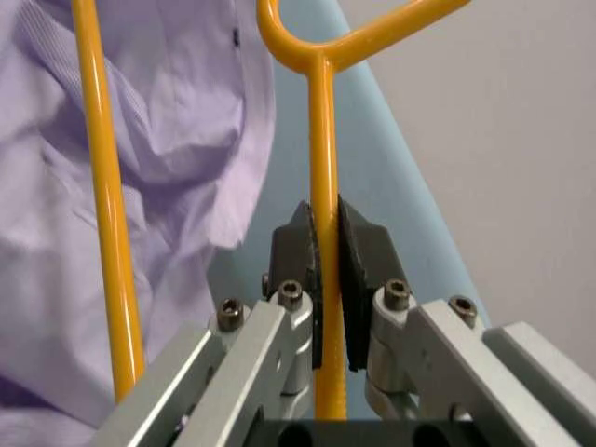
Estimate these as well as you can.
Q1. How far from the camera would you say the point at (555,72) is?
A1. 59 centimeters

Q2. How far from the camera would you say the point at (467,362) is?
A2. 6 centimeters

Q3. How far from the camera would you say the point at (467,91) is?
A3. 64 centimeters

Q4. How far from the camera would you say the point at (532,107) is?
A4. 60 centimeters

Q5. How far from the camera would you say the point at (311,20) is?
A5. 60 centimeters

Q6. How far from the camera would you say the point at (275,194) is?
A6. 59 centimeters

